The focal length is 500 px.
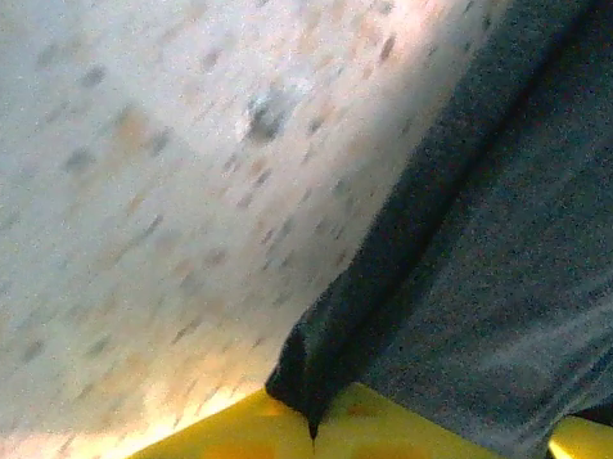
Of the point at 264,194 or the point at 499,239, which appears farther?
the point at 499,239

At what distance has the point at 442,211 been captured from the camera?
9.4 cm

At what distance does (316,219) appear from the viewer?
82 millimetres

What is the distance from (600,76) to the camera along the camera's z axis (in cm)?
9.1

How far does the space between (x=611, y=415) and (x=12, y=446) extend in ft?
0.729

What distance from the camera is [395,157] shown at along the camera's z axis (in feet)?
0.280

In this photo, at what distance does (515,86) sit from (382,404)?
2.34 inches

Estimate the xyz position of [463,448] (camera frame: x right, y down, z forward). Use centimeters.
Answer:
(2.1, 2.9, 6.7)

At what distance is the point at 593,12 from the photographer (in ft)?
0.287

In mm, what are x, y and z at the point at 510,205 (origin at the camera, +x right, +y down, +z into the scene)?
(41, -5, 101)

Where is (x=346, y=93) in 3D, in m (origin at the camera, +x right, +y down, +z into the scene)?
(0.006, -0.019, 0.071)

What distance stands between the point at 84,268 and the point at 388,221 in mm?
53

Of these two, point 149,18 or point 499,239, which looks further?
point 499,239

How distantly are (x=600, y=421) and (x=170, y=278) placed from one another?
21.0 centimetres

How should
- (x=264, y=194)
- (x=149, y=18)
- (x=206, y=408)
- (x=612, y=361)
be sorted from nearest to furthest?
(x=149, y=18), (x=264, y=194), (x=206, y=408), (x=612, y=361)

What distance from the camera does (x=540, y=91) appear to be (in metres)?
0.092

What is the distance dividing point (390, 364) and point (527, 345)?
5.4 cm

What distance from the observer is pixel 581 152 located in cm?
10.4

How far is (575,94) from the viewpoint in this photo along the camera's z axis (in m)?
0.092

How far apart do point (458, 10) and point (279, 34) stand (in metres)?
0.031

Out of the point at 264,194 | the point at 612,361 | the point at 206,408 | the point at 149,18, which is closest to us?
the point at 149,18

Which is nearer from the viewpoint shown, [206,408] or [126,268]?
[126,268]

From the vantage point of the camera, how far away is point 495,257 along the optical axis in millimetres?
109
